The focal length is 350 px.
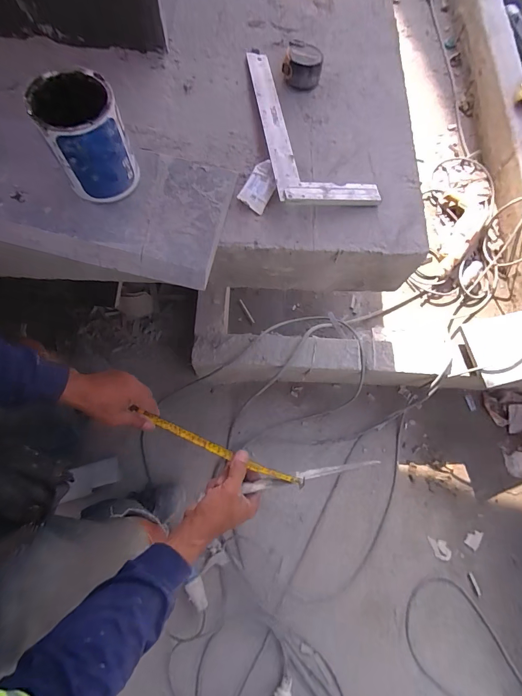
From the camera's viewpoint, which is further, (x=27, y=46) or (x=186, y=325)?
(x=186, y=325)

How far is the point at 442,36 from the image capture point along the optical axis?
6.120 ft

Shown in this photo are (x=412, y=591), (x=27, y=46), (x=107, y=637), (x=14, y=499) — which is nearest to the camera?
(x=107, y=637)

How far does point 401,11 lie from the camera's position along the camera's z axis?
1875 mm

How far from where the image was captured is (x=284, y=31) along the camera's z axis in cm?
67.2

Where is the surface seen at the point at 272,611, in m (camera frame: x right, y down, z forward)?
(0.033, 0.745, 0.995)

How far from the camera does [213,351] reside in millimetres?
1031

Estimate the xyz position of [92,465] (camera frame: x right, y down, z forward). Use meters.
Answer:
(-0.514, 0.358, 1.072)

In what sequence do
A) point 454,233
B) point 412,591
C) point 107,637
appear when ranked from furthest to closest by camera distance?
point 454,233, point 412,591, point 107,637

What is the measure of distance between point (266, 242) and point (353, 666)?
3.776ft

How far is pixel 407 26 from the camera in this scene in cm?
184.5

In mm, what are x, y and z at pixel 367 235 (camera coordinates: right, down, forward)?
(168, -176, 553)

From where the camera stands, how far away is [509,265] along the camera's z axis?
1.31m

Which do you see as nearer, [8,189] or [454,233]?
[8,189]

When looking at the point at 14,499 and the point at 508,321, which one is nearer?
the point at 14,499

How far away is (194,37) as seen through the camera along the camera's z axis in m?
0.67

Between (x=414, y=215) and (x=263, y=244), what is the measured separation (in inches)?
10.00

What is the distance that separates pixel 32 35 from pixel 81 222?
416mm

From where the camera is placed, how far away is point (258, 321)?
4.251 feet

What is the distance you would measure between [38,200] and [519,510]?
58.72 inches

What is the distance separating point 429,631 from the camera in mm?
1007

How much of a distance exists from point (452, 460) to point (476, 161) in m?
1.25

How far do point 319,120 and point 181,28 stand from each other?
328 millimetres
